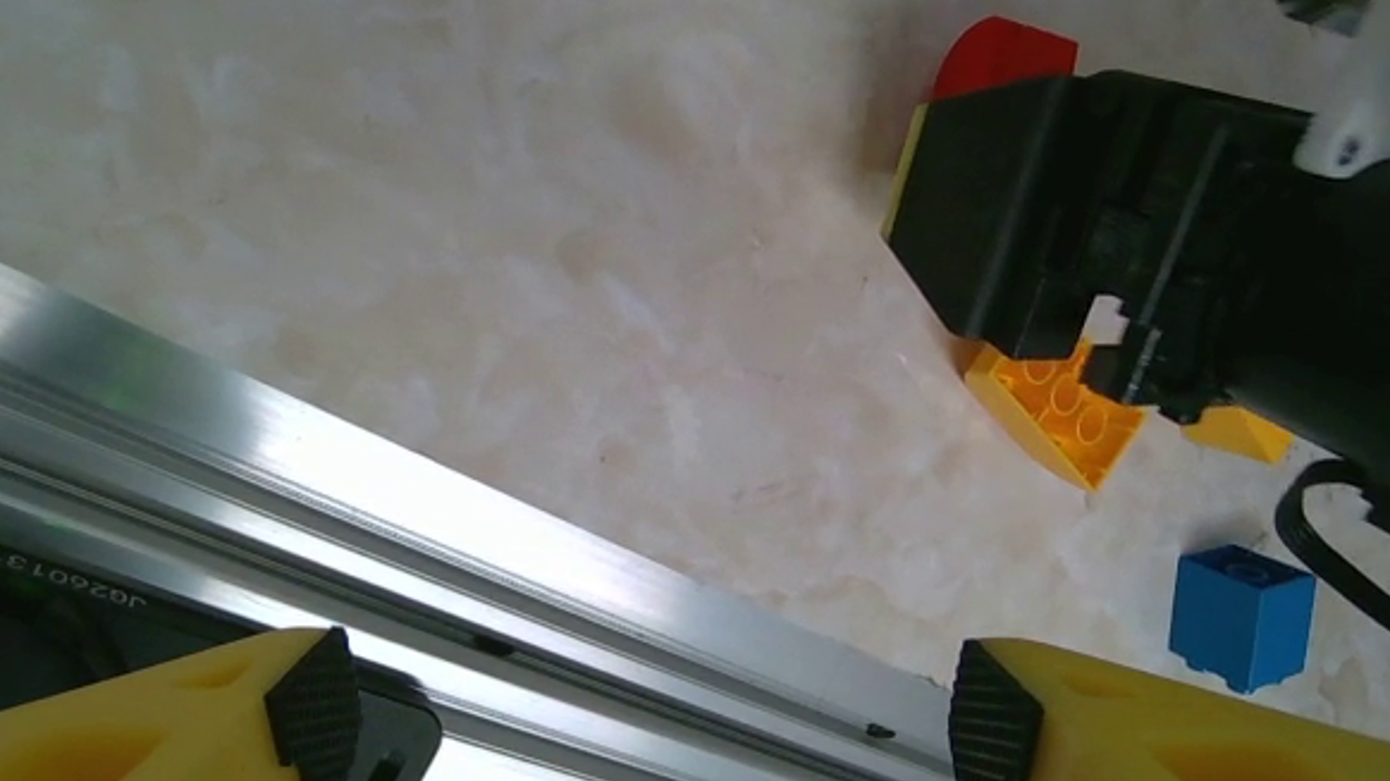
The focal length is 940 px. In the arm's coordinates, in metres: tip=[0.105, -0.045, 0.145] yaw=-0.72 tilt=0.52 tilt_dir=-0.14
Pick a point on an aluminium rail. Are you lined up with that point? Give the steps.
Aluminium rail: at (378, 471)
Going straight down, the gripper lands at: (394, 386)
Gap right in the image: about -0.004 m
Gap up in the image: about -0.022 m
Image right, in the arm's axes = (cos(yaw), sin(yaw)) = (cos(-0.72), sin(-0.72)) = (0.752, -0.659)
Image up, in the arm's axes = (-sin(yaw), cos(yaw)) = (0.659, 0.752)
Move = gap right * image right + gap up * image up = -0.004 * (0.752, -0.659) + (-0.022) * (0.659, 0.752) = (-0.018, -0.014) m
New position = tip + move = (0.105, -0.045) + (-0.018, -0.014) = (0.087, -0.059) m
Distance to move = sqrt((-0.018)^2 + (-0.014)^2) = 0.023 m
Lined up (within 0.02 m)? 0.023 >= 0.02, so no
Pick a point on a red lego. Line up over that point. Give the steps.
Red lego: at (1004, 58)
Going straight down, the gripper lands at: (394, 386)
Gap right in the image: about 0.155 m
Gap up in the image: about 0.078 m
Image right, in the arm's axes = (cos(yaw), sin(yaw)) = (cos(-0.72), sin(-0.72)) = (0.752, -0.659)
Image up, in the arm's axes = (-sin(yaw), cos(yaw)) = (0.659, 0.752)
Move = gap right * image right + gap up * image up = 0.155 * (0.752, -0.659) + 0.078 * (0.659, 0.752) = (0.168, -0.043) m
New position = tip + move = (0.105, -0.045) + (0.168, -0.043) = (0.273, -0.088) m
Distance to move = sqrt(0.168^2 + (-0.043)^2) = 0.173 m
Lined up already (within 0.02 m)? 0.173 >= 0.02, so no
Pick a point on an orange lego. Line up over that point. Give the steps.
Orange lego: at (1061, 409)
Going straight down, the gripper lands at: (394, 386)
Gap right in the image: about 0.191 m
Gap up in the image: about -0.021 m
Image right, in the arm's axes = (cos(yaw), sin(yaw)) = (cos(-0.72), sin(-0.72)) = (0.752, -0.659)
Image up, in the arm's axes = (-sin(yaw), cos(yaw)) = (0.659, 0.752)
Move = gap right * image right + gap up * image up = 0.191 * (0.752, -0.659) + (-0.021) * (0.659, 0.752) = (0.130, -0.142) m
New position = tip + move = (0.105, -0.045) + (0.130, -0.142) = (0.235, -0.187) m
Distance to move = sqrt(0.130^2 + (-0.142)^2) = 0.193 m
Lined up already (within 0.02 m)? 0.193 >= 0.02, so no
